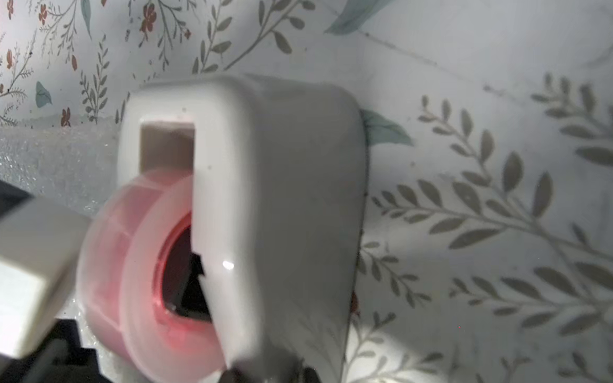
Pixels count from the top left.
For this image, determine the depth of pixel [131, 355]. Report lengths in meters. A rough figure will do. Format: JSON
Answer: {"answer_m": 0.07}
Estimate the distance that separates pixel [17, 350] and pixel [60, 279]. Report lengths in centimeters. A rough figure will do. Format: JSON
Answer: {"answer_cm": 2}
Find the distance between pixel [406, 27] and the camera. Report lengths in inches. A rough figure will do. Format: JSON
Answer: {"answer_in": 4}
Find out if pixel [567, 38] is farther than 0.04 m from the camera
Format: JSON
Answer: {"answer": true}
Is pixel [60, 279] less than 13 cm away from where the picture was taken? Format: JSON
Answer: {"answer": true}
